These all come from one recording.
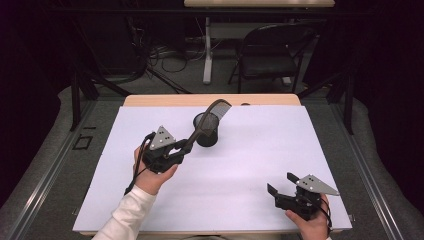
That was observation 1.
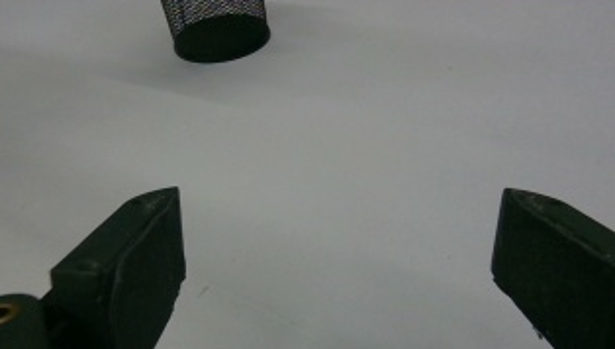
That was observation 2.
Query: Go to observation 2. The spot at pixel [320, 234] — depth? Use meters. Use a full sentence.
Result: The estimated depth of the spot at pixel [320, 234] from the camera is 0.202 meters.
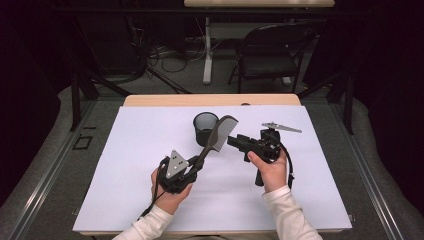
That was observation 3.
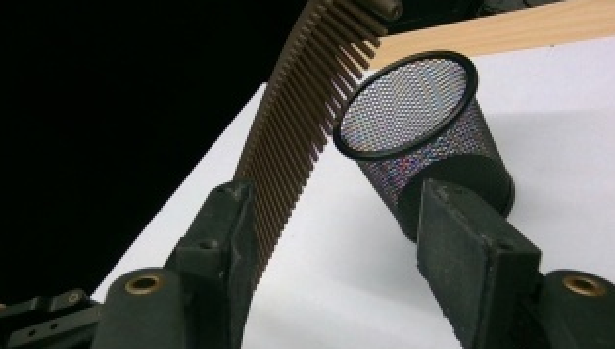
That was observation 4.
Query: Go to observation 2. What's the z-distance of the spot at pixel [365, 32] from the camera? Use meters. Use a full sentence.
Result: Seen from the camera, the spot at pixel [365, 32] lies at a depth of 0.359 meters.
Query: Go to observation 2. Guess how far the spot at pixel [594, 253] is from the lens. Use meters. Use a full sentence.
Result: The distance from the camera to the spot at pixel [594, 253] is 0.070 meters.
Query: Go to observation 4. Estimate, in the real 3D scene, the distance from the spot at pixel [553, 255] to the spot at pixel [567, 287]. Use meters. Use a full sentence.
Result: Measured point to point, the spot at pixel [553, 255] and the spot at pixel [567, 287] are 0.202 meters apart.
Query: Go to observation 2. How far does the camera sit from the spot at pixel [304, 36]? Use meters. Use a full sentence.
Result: The range from the camera to the spot at pixel [304, 36] is 0.362 meters.
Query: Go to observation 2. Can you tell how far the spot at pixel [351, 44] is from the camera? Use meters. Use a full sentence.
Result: The depth at the spot at pixel [351, 44] is 0.345 meters.
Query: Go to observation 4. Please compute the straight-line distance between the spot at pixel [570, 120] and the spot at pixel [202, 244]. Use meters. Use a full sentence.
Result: Taking depth into account, the spot at pixel [570, 120] and the spot at pixel [202, 244] are 0.304 meters apart.
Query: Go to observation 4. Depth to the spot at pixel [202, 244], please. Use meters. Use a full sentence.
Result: The camera is separated from the spot at pixel [202, 244] by 0.075 meters.
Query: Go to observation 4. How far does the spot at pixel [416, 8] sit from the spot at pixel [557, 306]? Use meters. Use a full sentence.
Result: The real-world distance between the spot at pixel [557, 306] and the spot at pixel [416, 8] is approximately 1.706 meters.
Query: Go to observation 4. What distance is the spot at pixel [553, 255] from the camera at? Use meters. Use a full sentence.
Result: The depth of the spot at pixel [553, 255] is 0.242 meters.
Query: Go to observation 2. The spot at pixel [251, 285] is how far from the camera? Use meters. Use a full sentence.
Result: The depth at the spot at pixel [251, 285] is 0.184 meters.
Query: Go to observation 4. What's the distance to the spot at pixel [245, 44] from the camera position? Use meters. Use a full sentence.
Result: The depth at the spot at pixel [245, 44] is 1.482 meters.
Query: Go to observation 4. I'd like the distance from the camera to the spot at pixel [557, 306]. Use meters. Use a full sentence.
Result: The distance from the camera to the spot at pixel [557, 306] is 0.063 meters.
